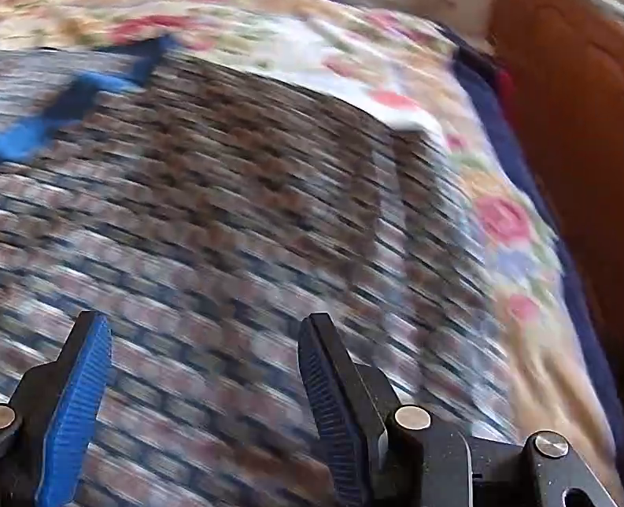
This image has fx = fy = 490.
| distance from point [230, 506] to point [230, 223] (inches) | 6.6 |
| point [492, 105] depth (from camera) (inches) | 40.2 |
| estimated depth of point [544, 372] (inches) | 19.5 |
| depth to point [372, 183] (inches) | 13.2 |
| range to point [230, 223] (inches) | 11.6 |
| d(point [492, 105], point [544, 372]) (inches) | 28.0 |
| camera range gap point [329, 137] over point [477, 272] (inches) | 2.8 |
